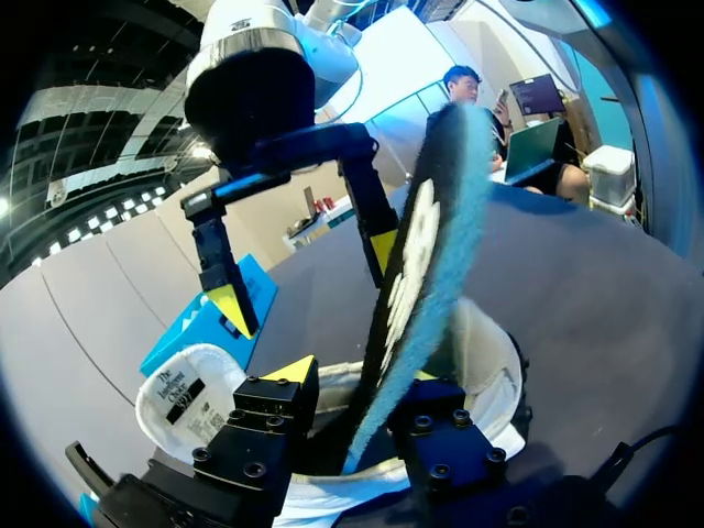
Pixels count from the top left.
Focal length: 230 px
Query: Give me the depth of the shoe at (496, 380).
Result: Depth: 8.1 centimeters.
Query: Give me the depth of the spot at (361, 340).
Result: Depth: 29.5 centimeters.
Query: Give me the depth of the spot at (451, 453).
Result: Depth: 4.6 centimeters.
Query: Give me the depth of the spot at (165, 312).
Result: Depth: 155.9 centimeters.
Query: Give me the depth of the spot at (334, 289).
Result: Depth: 46.4 centimeters.
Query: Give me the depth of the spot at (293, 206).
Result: Depth: 232.4 centimeters.
